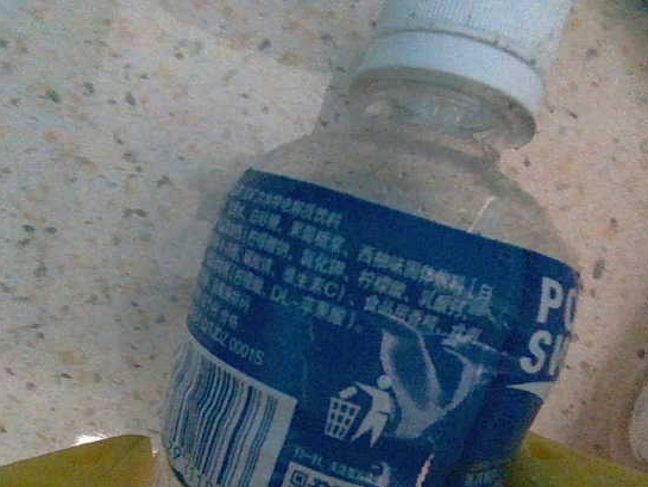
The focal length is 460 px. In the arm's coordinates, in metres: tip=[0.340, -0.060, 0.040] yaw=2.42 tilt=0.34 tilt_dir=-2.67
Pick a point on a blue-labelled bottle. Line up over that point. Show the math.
Blue-labelled bottle: pixel (372, 357)
Going straight down, the gripper lands at: (308, 455)
Gap right in the picture ~ 0.006 m
Gap up in the picture ~ 0.028 m
Picture right, in the arm's axes = (cos(yaw), sin(yaw)) = (cos(2.42), sin(2.42)) = (-0.751, 0.661)
Picture up, in the arm's axes = (-sin(yaw), cos(yaw)) = (-0.661, -0.751)
Move = gap right * picture right + gap up * picture up = 0.006 * (-0.751, 0.661) + 0.028 * (-0.661, -0.751) = (-0.023, -0.017) m
Goal = tip + move = (0.340, -0.060) + (-0.023, -0.017) = (0.317, -0.077) m
Length of the move = sqrt((-0.023)**2 + (-0.017)**2) = 0.029 m
Already lined up (within 0.02 m)? 0.029 >= 0.02, so no
